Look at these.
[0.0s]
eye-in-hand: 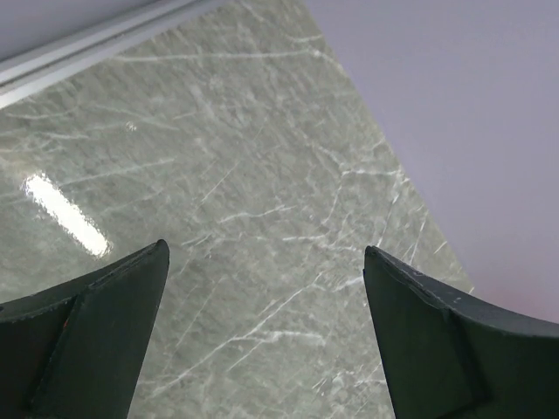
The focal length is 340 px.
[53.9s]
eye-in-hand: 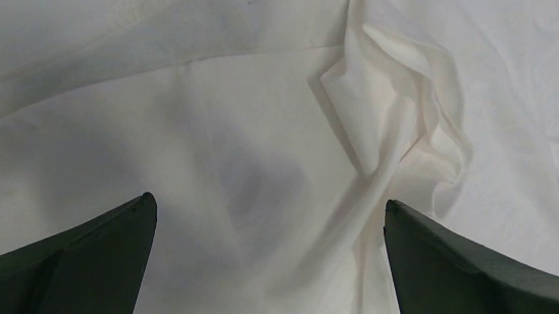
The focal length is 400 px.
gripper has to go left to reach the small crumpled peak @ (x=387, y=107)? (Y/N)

N

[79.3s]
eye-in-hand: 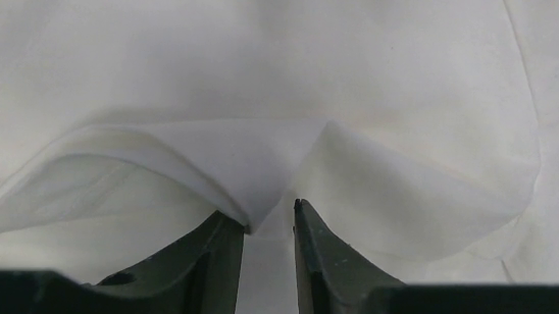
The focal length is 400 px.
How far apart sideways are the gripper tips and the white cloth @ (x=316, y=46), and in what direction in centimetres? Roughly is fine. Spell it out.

right: two centimetres

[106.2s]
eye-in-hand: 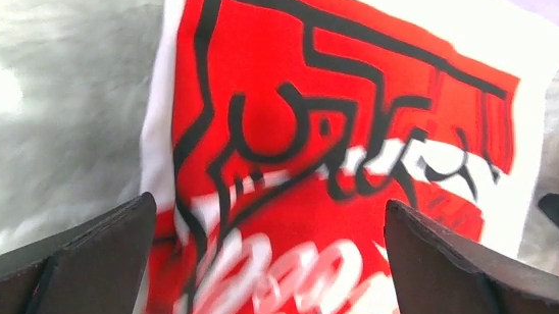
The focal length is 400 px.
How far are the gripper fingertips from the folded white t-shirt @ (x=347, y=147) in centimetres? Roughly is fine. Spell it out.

six centimetres

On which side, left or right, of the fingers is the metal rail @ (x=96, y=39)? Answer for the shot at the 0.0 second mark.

left

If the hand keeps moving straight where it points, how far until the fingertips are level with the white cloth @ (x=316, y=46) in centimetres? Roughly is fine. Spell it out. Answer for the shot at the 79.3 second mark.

five centimetres

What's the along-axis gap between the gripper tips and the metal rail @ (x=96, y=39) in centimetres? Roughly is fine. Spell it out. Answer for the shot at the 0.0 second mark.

thirty-one centimetres

